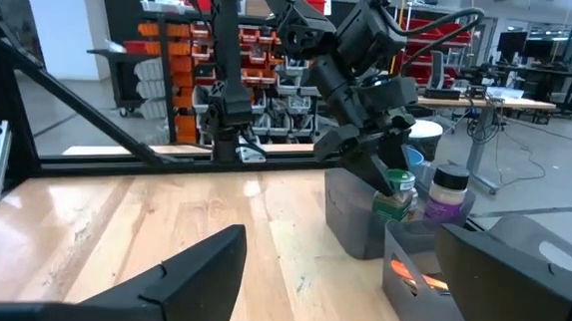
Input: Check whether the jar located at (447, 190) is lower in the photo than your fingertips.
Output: No.
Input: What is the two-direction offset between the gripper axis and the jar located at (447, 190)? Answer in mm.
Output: 179 millimetres to the right and 111 millimetres down.
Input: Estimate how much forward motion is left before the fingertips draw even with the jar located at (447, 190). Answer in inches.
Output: 12.2 inches.
